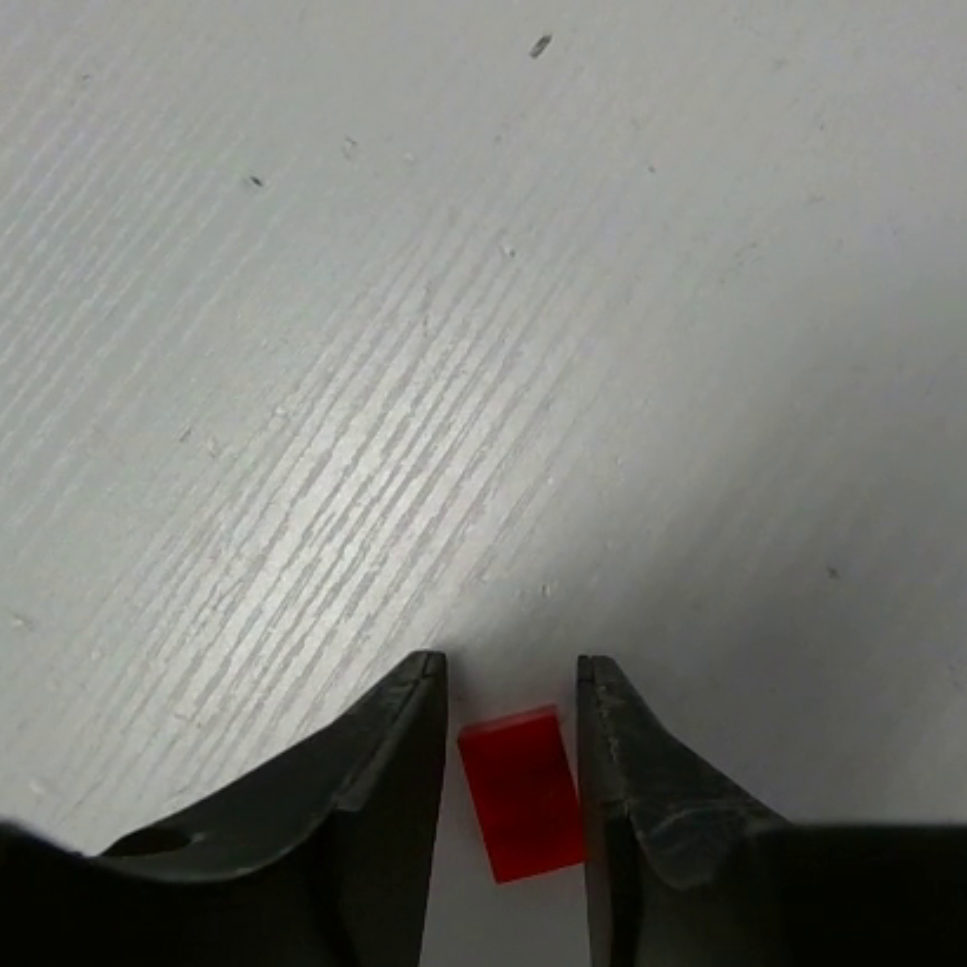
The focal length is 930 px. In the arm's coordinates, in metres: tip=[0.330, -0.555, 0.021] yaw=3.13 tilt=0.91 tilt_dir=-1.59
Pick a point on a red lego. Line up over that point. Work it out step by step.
Red lego: at (522, 793)
Where the gripper would land: (508, 676)
Error right in the picture ≈ 0.002 m
Error up in the picture ≈ -0.018 m
Picture right, in the arm's axes = (cos(yaw), sin(yaw)) = (cos(3.13), sin(3.13)) = (-1.000, 0.012)
Picture up, in the arm's axes = (-sin(yaw), cos(yaw)) = (-0.012, -1.000)
Move = error right × picture right + error up × picture up = 0.002 × (-1.000, 0.012) + (-0.018) × (-0.012, -1.000) = (-0.002, 0.018) m
Goal = tip + move = (0.330, -0.555) + (-0.002, 0.018) = (0.328, -0.537) m
Distance to move = √((-0.002)² + 0.018²) = 0.018 m
Lined up before the move (within 0.02 m)? 0.018 < 0.02, so yes
